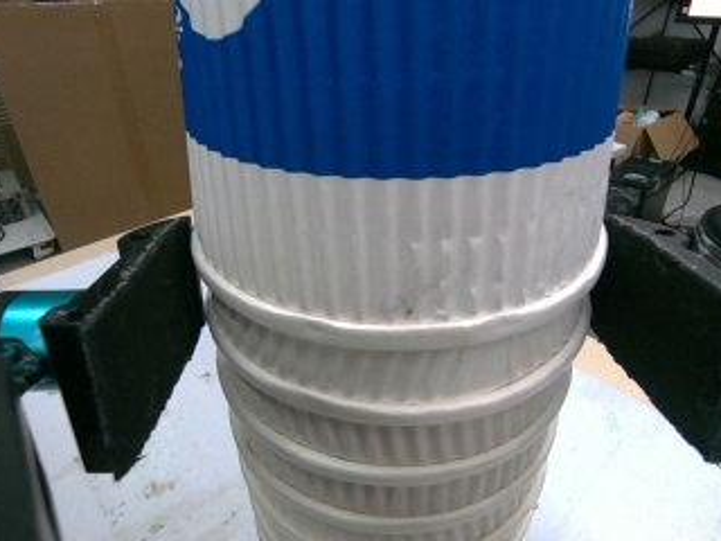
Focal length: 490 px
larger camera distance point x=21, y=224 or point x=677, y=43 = Point x=677, y=43
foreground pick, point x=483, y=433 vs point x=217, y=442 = Point x=483, y=433
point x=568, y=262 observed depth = 6.7 cm
